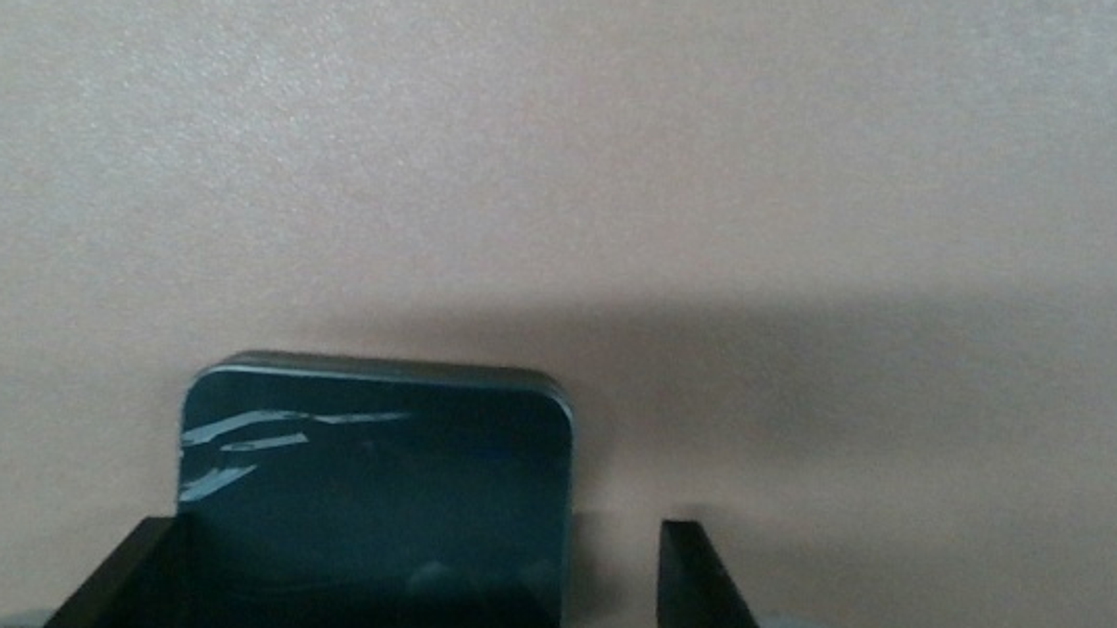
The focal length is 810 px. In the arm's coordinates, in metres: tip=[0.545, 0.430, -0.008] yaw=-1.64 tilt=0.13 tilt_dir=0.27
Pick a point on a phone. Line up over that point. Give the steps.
Phone: at (374, 556)
Where the gripper would land: (430, 539)
Gap right in the picture ≈ -0.009 m
Gap up in the picture ≈ 0.002 m
Picture right, in the arm's axes = (cos(yaw), sin(yaw)) = (cos(-1.64), sin(-1.64)) = (-0.069, -0.998)
Picture up, in the arm's axes = (-sin(yaw), cos(yaw)) = (0.998, -0.069)
Move = gap right × picture right + gap up × picture up = -0.009 × (-0.069, -0.998) + 0.002 × (0.998, -0.069) = (0.003, 0.009) m
New position = tip + move = (0.545, 0.430) + (0.003, 0.009) = (0.548, 0.439) m
Length of the move = √(0.003² + 0.009²) = 0.009 m
Lined up before the move (within 0.02 m)? 0.009 < 0.02, so yes
